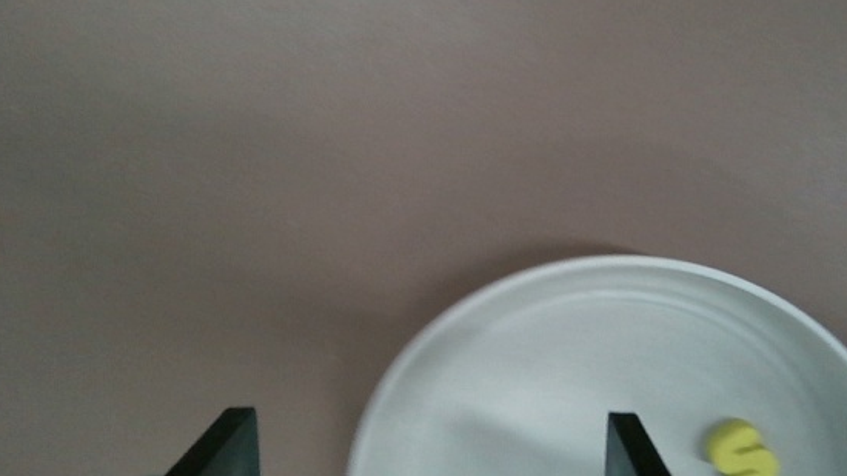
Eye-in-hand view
Input: Relative to the gripper, how far over to the left or right is the beige plate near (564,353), in metres? Count right as positive.
Output: 0.045
Input: please estimate depth for the beige plate
(Unit: metres)
Output: 0.226
